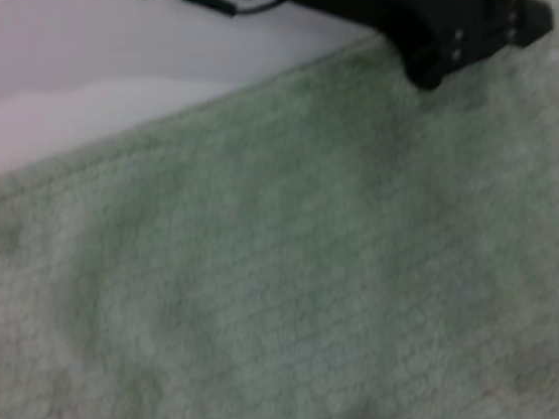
Tell me the distance from the camera to the spot at (372,269).
Answer:
0.270 metres
What distance separates the spot at (372,46) from the spot at (33,12)?
Answer:
0.177 metres
Which is nearer to the camera, would you say: the spot at (372,46) or the spot at (446,307)?
Answer:
the spot at (446,307)
How far away from the viewer does the spot at (446,56) sit?
Answer:
0.248 metres
For the spot at (33,12) and the spot at (185,305), which is farther from the camera?
Answer:
the spot at (33,12)
Between the spot at (372,269) and the spot at (185,305), what's the distance?
Answer:
0.084 metres
